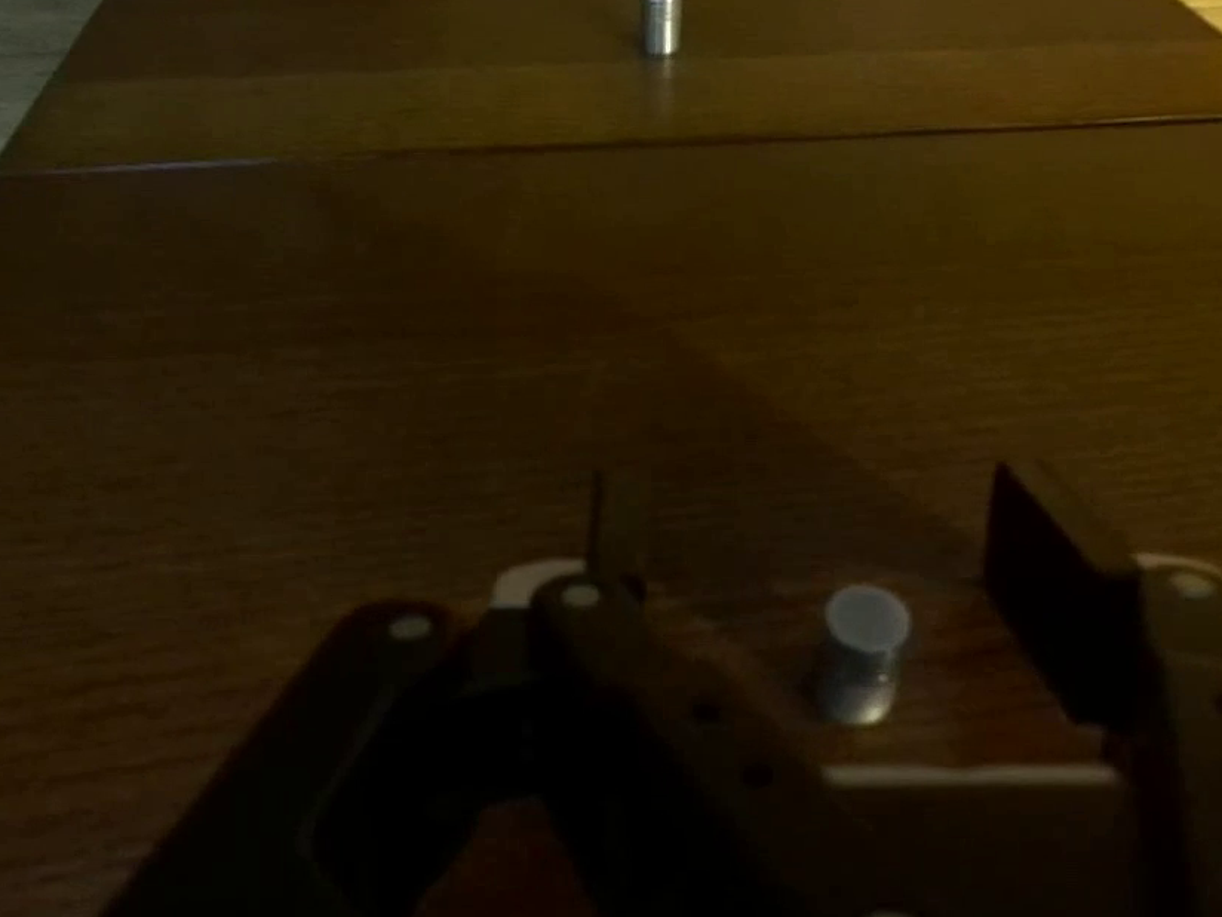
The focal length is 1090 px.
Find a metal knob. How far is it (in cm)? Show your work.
Pixel: (869, 619)
Endpoints: (849, 722), (873, 587)
Span in pixels = sqrt((873 - 849)^2 + (722 - 587)^2) = 137 px
Actual span ≈ 1.9 cm
Depth = focal length * actual span / span in pixels = 1090 * 1.9 / 137 = 15.1 cm
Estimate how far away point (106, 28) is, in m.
0.334
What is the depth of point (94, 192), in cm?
26.1
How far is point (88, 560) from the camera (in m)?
0.173
